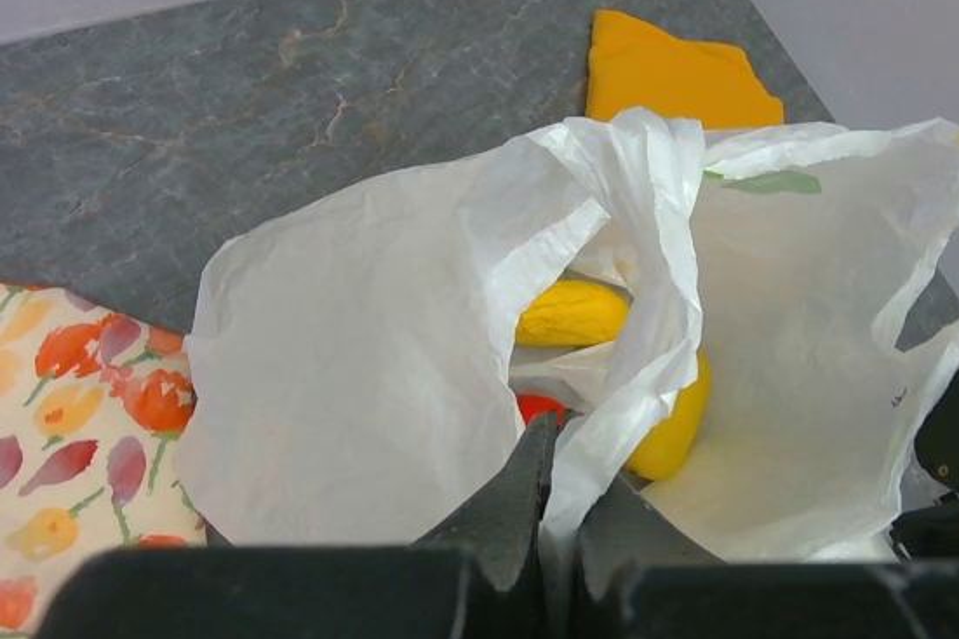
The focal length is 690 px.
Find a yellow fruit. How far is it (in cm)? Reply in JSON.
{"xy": [578, 314], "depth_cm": 48.7}
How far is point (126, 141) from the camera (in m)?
0.437
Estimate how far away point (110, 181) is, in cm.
42.6
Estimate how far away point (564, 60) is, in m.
0.610
